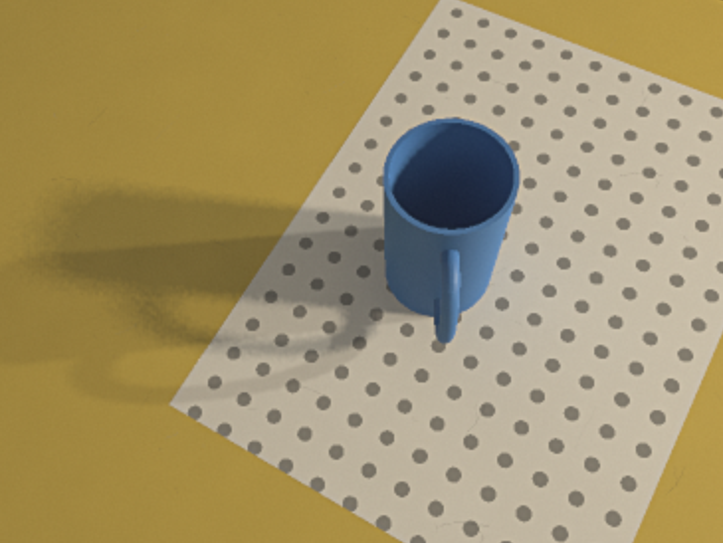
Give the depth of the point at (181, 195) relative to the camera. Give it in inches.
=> 19.9 in
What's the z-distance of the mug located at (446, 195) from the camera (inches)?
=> 17.7 in
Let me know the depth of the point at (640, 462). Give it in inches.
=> 16.2 in
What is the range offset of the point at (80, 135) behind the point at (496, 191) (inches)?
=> 4.9 in
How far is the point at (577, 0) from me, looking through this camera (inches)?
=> 22.3 in
